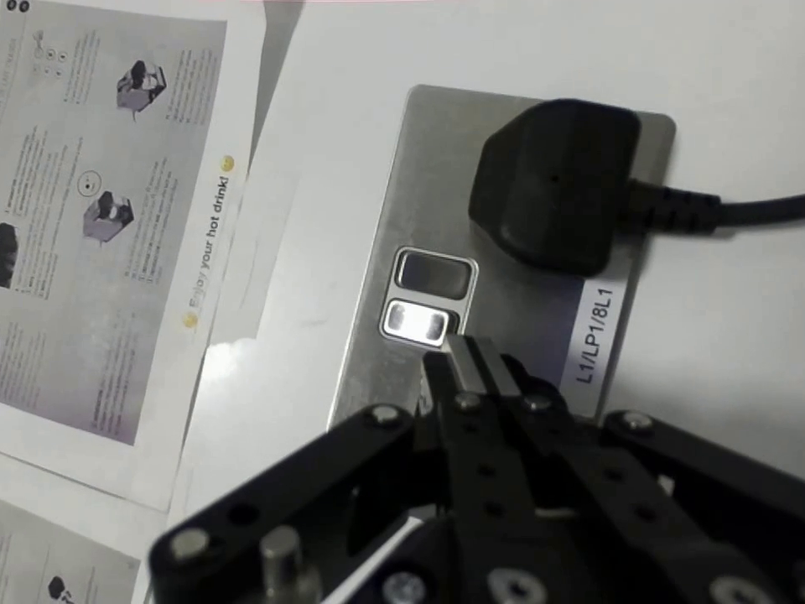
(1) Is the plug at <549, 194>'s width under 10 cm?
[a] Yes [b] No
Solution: a
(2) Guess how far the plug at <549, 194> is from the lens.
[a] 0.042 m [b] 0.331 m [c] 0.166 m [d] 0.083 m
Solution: c
